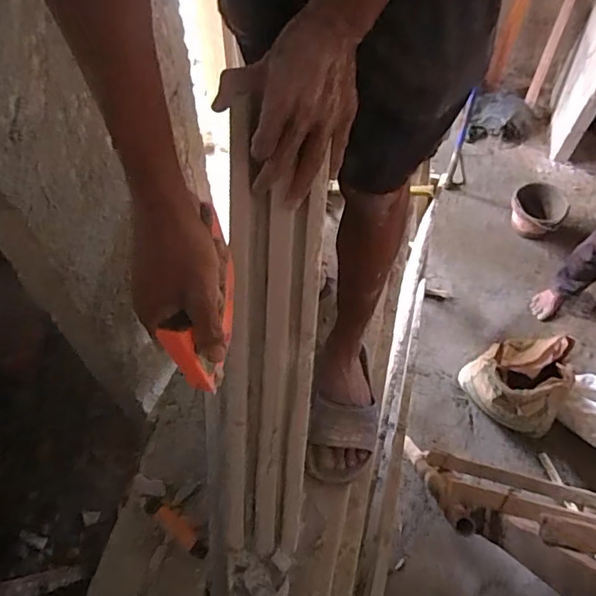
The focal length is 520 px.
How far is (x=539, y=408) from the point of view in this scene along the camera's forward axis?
1.83 metres

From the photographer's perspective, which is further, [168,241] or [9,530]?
[9,530]

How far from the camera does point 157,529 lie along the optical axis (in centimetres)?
83.1

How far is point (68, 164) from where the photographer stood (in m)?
0.90

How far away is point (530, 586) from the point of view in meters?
1.85

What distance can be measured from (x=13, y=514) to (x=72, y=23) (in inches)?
87.42

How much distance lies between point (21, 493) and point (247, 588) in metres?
1.70

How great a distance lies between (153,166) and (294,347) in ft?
0.93

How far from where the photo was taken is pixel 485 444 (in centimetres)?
209.1

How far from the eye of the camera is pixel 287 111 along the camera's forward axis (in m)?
0.45

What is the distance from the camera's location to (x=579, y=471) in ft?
6.49

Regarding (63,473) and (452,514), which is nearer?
(452,514)

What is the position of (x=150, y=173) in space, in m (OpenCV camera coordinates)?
(-0.106, -0.089, 0.366)

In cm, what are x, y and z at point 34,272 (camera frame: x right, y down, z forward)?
(-49.7, -4.8, 95.9)

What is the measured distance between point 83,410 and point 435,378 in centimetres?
158.2

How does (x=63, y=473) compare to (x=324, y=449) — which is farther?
(x=63, y=473)

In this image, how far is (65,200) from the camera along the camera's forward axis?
0.91m

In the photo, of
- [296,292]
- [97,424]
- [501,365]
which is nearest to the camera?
[296,292]

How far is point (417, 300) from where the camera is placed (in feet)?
5.17

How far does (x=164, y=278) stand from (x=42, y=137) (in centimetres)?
58.4

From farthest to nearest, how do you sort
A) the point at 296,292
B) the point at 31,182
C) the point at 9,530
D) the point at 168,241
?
the point at 9,530, the point at 31,182, the point at 296,292, the point at 168,241

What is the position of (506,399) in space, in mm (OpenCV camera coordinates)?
(750, 365, 1893)

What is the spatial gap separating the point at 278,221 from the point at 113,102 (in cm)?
21.5
